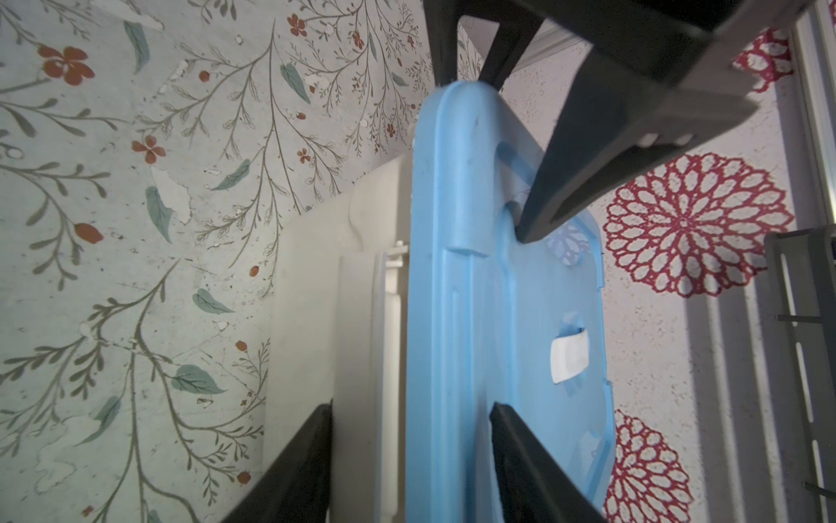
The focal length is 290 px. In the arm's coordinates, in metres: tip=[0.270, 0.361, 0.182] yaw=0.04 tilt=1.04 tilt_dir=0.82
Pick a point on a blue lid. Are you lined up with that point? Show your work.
Blue lid: pixel (500, 295)
Spot straight below the gripper: (411, 421)
Offset right in the picture ≈ 0.047 m
Offset up in the picture ≈ 0.039 m
Picture right, in the arm's axes = (cos(yaw), sin(yaw)) = (cos(0.04), sin(0.04)) = (0.999, 0.040)
Picture up, in the arm's axes = (-sin(yaw), cos(yaw)) = (-0.040, 0.999)
Move = offset right * picture right + offset up * picture up = 0.047 * (0.999, 0.040) + 0.039 * (-0.040, 0.999) = (0.045, 0.041) m
Goal = tip + move = (0.270, 0.361) + (0.045, 0.041) = (0.315, 0.402) m
Distance to move = sqrt(0.045^2 + 0.041^2) = 0.061 m
Lined up (within 0.02 m)? 0.061 >= 0.02, so no
